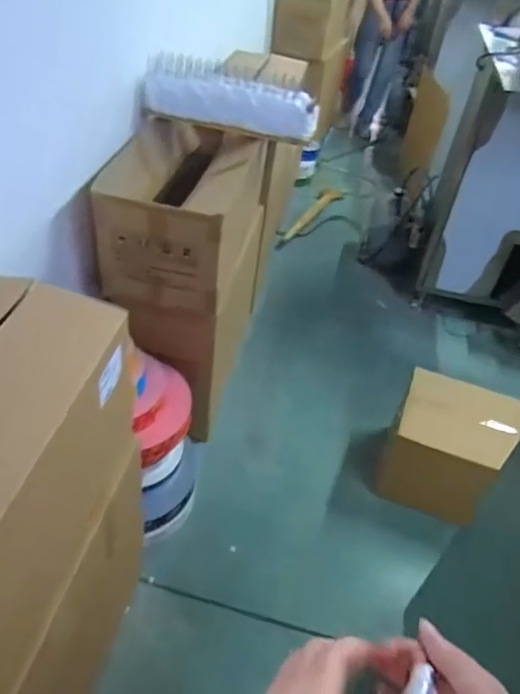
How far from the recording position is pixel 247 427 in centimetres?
179.3

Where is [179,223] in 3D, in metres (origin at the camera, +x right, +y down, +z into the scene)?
(-0.189, -0.288, 1.217)

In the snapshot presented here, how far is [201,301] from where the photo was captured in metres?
1.310

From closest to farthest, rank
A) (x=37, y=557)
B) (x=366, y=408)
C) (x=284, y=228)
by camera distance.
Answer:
(x=37, y=557) → (x=366, y=408) → (x=284, y=228)

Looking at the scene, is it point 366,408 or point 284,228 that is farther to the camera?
point 284,228

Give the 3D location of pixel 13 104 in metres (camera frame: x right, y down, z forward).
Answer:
(-0.555, -0.545, 1.171)

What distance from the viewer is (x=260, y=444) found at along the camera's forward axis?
1.739m

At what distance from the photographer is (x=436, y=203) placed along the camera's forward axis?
84.85 inches

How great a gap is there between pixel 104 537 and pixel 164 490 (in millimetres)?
491

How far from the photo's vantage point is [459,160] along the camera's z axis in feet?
6.429

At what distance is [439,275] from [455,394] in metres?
0.873

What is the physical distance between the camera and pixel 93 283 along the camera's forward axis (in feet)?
4.354

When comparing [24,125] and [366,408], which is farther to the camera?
[366,408]

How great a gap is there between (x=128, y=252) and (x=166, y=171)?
32.5 cm

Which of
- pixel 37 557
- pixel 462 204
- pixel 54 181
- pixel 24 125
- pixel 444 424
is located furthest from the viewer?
pixel 462 204

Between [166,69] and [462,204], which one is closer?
[166,69]

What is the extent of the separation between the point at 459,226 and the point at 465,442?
3.598ft

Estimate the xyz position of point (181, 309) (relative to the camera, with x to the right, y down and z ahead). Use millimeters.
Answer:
(-202, -96, 1336)

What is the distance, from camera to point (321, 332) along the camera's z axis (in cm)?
207.9

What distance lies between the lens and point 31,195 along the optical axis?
1.302 metres

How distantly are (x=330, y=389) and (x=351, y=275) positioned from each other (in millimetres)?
883

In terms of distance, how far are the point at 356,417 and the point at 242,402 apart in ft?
1.311

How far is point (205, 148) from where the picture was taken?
1.615m
